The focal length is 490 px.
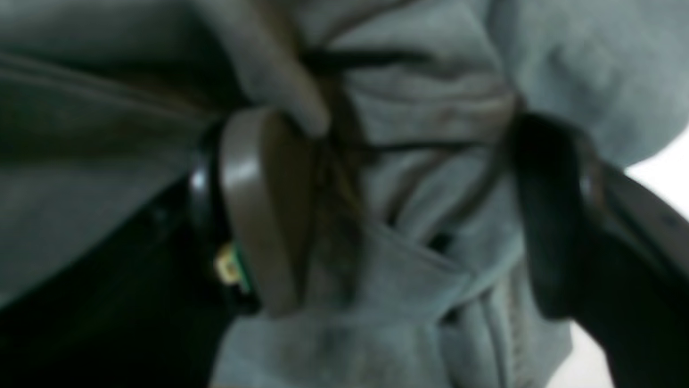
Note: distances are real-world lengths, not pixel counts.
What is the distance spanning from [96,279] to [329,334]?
66mm

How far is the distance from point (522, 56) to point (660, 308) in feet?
0.190

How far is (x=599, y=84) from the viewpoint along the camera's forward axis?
3.89 inches

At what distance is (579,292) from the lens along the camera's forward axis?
0.082 m

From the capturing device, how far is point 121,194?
0.116 m

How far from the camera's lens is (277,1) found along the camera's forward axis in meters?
0.099

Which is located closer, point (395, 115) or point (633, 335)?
point (633, 335)

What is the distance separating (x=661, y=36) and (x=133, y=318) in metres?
0.113

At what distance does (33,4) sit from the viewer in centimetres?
9.8

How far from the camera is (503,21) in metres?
0.098

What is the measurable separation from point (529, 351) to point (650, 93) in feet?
0.240

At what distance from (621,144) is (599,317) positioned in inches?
1.83

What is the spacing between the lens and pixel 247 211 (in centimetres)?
8.2

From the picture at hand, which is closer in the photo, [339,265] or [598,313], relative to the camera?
[598,313]

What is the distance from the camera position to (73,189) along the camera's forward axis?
0.115 m

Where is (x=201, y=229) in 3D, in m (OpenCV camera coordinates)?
(-0.023, 0.006, 0.083)

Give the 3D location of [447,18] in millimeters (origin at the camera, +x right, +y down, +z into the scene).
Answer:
(21, -36, 96)

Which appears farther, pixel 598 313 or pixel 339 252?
pixel 339 252

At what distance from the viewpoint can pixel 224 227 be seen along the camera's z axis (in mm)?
84

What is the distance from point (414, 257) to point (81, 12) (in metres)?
0.081

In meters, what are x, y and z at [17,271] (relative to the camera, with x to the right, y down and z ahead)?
(-0.072, 0.017, 0.120)
